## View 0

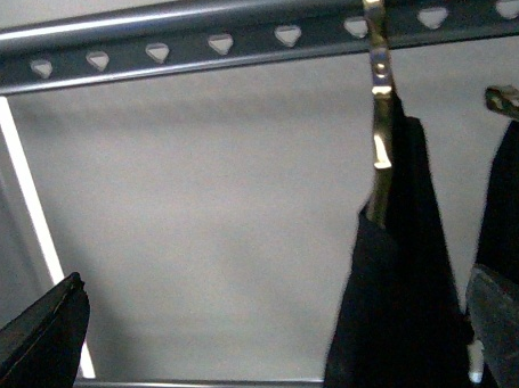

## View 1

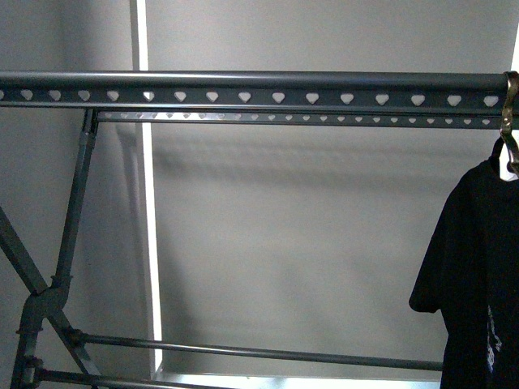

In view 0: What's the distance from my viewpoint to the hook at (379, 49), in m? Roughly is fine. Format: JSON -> {"result_m": 0.32}
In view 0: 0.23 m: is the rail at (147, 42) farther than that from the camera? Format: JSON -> {"result": true}
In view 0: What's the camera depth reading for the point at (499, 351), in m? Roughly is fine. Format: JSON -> {"result_m": 0.09}
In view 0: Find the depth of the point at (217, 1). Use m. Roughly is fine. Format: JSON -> {"result_m": 0.32}
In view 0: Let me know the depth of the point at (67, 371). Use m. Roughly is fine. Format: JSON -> {"result_m": 0.09}
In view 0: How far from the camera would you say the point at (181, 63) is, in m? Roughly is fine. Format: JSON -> {"result_m": 0.36}
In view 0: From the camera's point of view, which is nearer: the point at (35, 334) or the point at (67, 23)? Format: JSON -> {"result": "point at (35, 334)"}
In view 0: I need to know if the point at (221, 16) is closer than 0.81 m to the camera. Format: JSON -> {"result": true}
